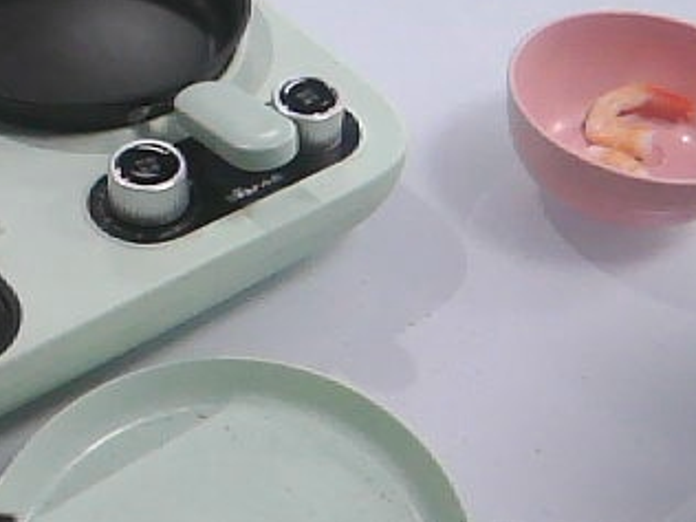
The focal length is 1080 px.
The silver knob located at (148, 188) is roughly thirty-two millimetres across.
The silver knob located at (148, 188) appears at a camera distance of four hundred thirty-two millimetres.
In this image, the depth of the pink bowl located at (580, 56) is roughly five hundred sixty-seven millimetres.
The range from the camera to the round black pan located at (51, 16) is five hundred forty-six millimetres.
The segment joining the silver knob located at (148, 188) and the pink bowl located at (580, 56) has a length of two hundred sixty-six millimetres.
